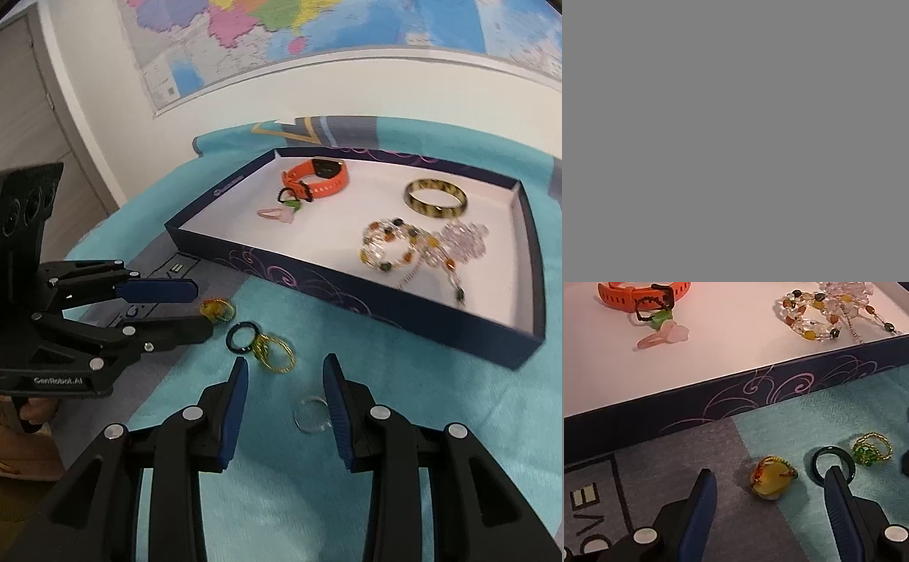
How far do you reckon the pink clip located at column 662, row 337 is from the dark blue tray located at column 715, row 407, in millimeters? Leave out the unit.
69
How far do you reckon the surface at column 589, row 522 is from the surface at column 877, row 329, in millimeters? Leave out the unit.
226
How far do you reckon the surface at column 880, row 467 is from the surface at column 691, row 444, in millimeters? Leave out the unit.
96
